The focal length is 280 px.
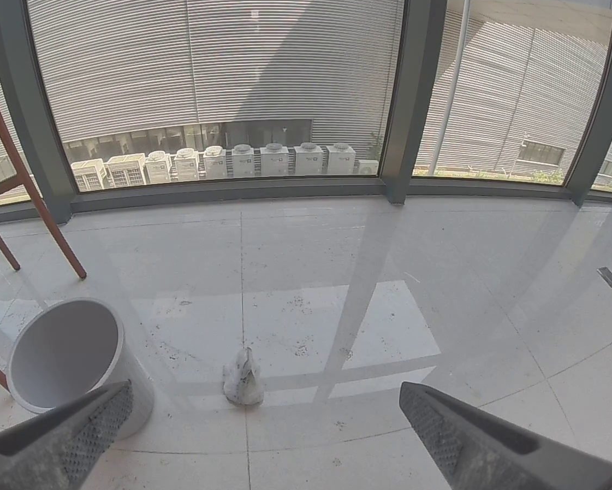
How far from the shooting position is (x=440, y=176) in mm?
1350

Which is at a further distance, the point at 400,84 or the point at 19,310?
the point at 400,84

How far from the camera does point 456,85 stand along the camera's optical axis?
1077 millimetres

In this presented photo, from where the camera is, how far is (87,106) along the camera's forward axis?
841 millimetres

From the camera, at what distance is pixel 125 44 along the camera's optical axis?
75.0 cm

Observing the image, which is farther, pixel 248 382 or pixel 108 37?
pixel 108 37

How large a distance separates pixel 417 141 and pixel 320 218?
0.490 metres

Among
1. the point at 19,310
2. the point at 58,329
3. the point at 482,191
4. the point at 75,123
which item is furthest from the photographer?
the point at 482,191

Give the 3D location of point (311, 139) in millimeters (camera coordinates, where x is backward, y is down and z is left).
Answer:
(-1145, -443, -29)

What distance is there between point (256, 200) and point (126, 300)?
0.656 meters

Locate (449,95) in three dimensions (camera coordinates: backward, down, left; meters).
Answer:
(-1.098, -0.646, -0.640)

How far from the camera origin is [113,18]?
26.70 inches

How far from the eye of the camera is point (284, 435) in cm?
50.4

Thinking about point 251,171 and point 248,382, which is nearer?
point 248,382

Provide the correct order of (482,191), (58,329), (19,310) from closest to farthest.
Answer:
(58,329)
(19,310)
(482,191)

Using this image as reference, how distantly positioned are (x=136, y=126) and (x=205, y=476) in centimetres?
117.0

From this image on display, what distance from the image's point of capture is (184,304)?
73.2cm

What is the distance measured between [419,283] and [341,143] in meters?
0.667

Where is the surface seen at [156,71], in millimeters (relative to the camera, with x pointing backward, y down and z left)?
(-844, -644, 527)

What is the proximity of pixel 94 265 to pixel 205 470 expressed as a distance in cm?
75.4

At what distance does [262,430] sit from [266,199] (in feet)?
2.916

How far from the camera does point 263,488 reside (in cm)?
41.9

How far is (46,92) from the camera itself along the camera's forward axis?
74.3 cm
